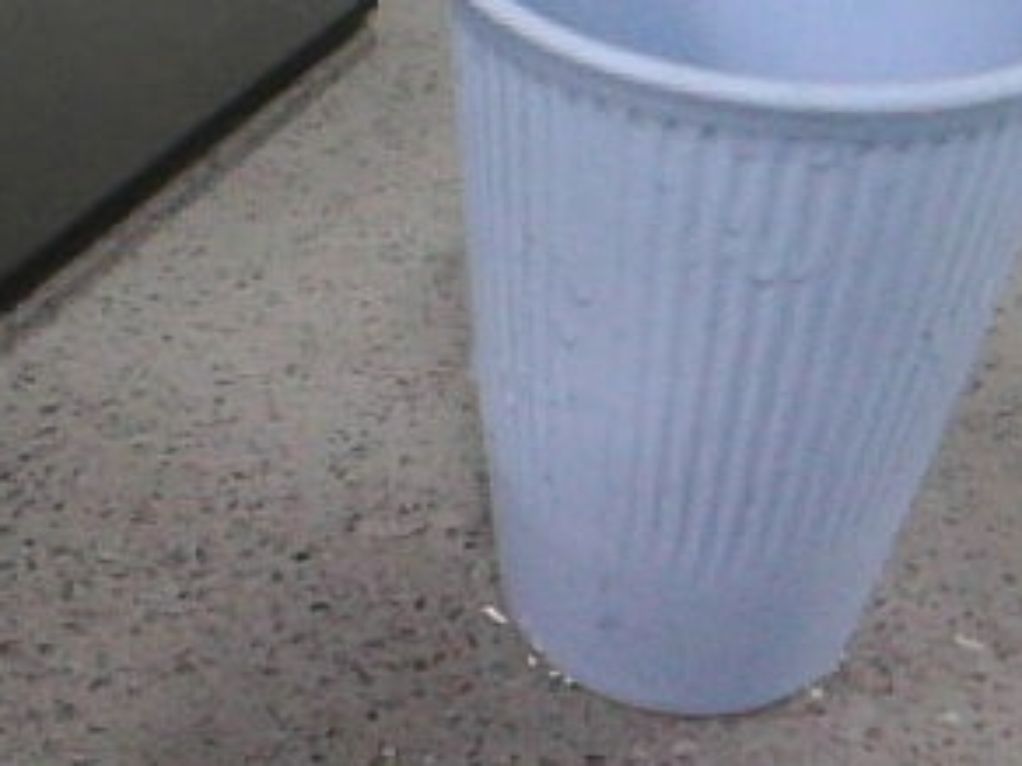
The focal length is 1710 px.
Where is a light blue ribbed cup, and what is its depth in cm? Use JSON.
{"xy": [733, 22], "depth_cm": 23.3}
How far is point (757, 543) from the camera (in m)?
0.215
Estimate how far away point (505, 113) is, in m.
0.191
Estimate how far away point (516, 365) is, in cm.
21.3
